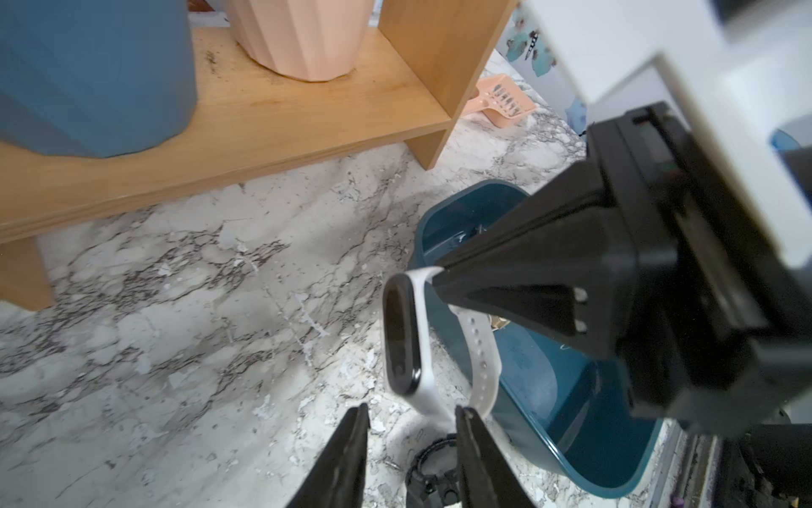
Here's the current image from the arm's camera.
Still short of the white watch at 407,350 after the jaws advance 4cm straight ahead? no
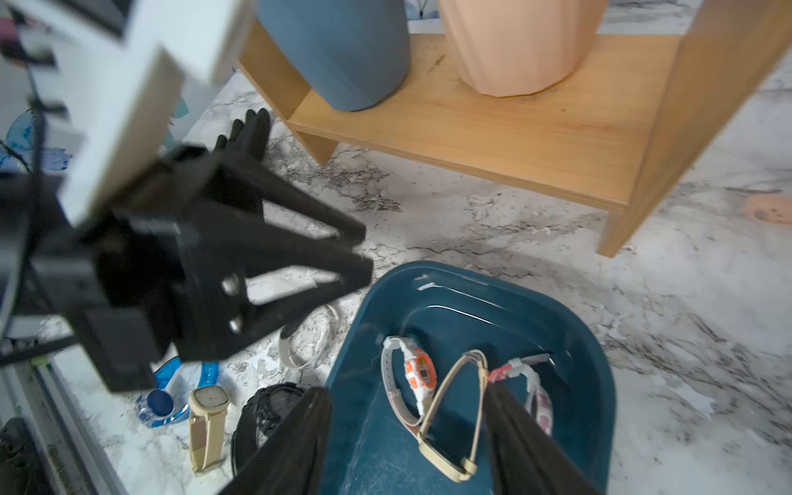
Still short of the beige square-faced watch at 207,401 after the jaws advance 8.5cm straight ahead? yes
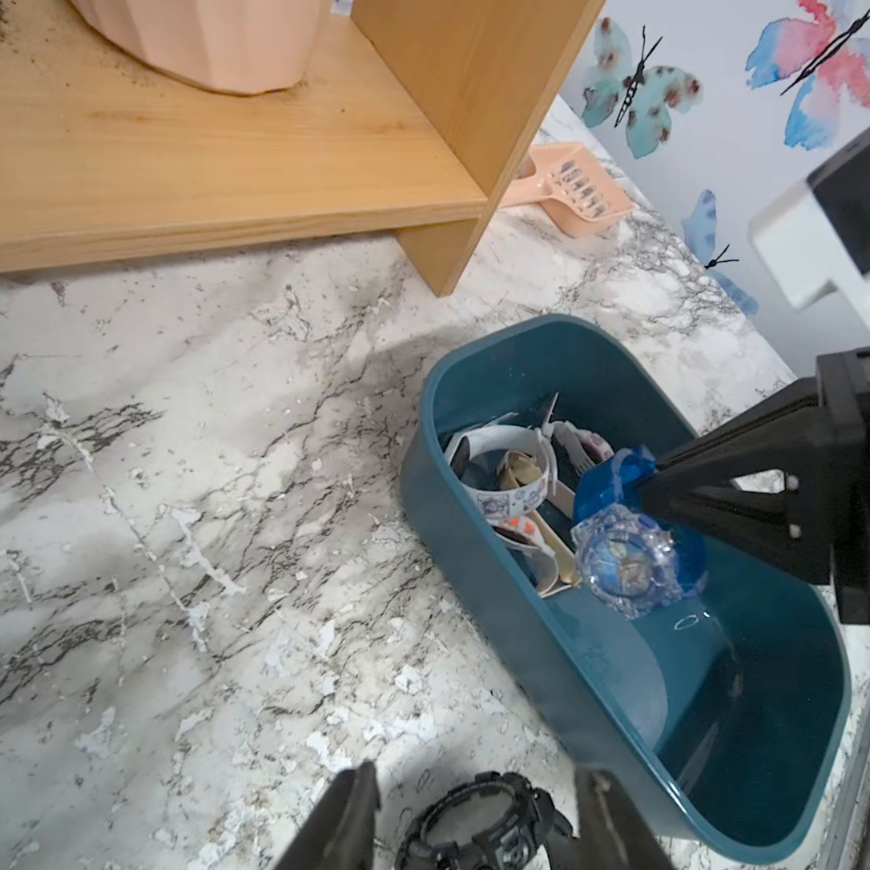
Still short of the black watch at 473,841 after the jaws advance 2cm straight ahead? yes
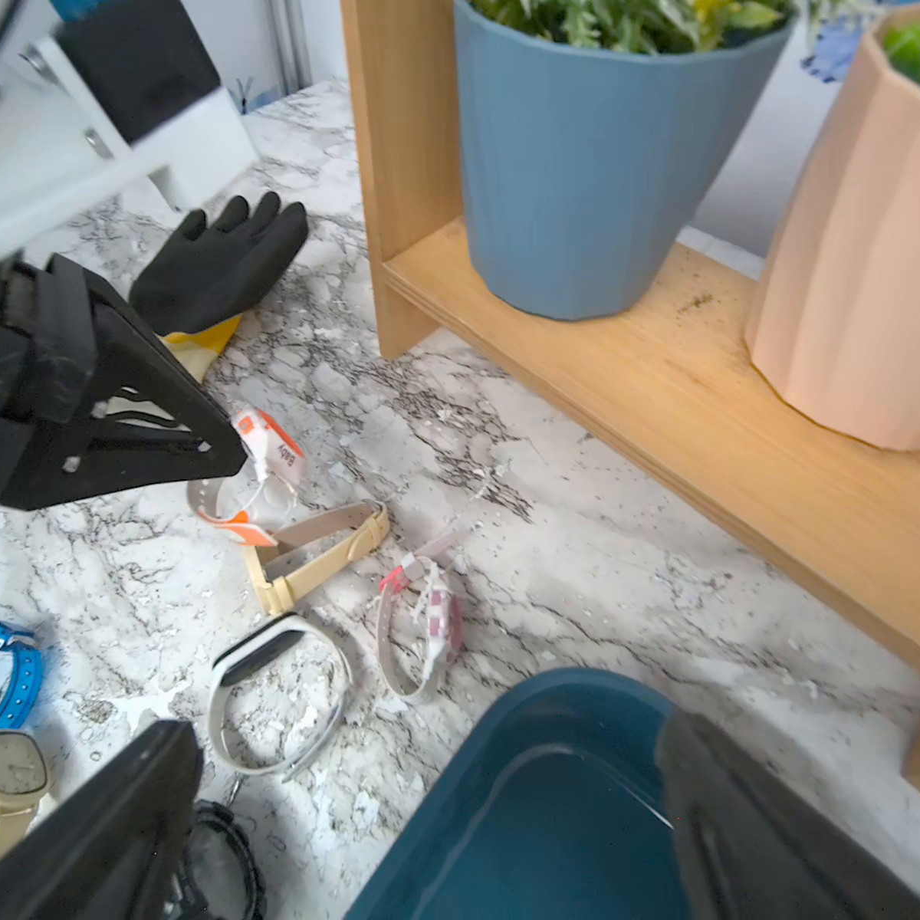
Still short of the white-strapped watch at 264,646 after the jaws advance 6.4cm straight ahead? yes
